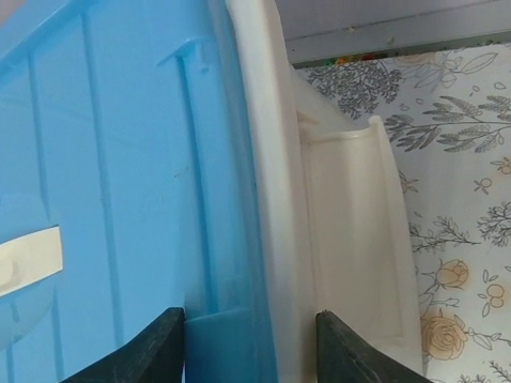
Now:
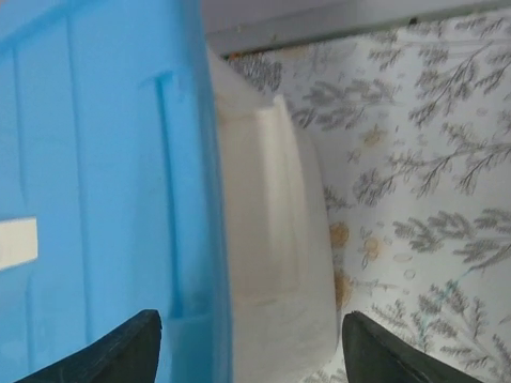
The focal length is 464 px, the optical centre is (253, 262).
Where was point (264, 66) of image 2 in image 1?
[379, 74]
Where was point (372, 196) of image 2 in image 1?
[503, 234]
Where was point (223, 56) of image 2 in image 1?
[329, 60]
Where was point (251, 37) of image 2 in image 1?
[365, 40]
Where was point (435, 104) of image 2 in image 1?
out of view
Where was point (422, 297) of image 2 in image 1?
out of view
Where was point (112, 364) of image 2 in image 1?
on the gripper
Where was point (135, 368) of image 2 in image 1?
on the gripper
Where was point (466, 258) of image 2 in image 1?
out of view
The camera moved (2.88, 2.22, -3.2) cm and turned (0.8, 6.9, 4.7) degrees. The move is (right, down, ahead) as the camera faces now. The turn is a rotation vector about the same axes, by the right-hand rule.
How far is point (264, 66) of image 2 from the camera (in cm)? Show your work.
Match in image 1: (379, 74)
Lens distortion: small
With the camera's turn undone = (379, 74) rotated by (-0.8, -6.9, -4.7) degrees = (305, 79)
Shift in x = 305 - 264 = 41 px
Pixels from centre = 305 - 253 = 52 px
Depth = (focal length * move right - pixels from centre * move ahead) / shift = (464 * 2.88 - 52 * (-3.2)) / 41 = (1336.32 - (-166.4)) / 41 = 1502.72 / 41 = 36.7 cm
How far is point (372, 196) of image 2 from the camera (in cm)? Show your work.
Match in image 1: (503, 234)
Lens distortion: small
With the camera's turn undone = (503, 234) rotated by (-0.8, -6.9, -4.7) degrees = (432, 225)
Shift in x = 432 - 372 = 60 px
Pixels from centre = 432 - 253 = 179 px
Depth = (focal length * move right - pixels from centre * move ahead) / shift = (464 * 2.88 - 179 * (-3.2)) / 60 = (1336.32 - (-572.8)) / 60 = 1909.12 / 60 = 31.8 cm
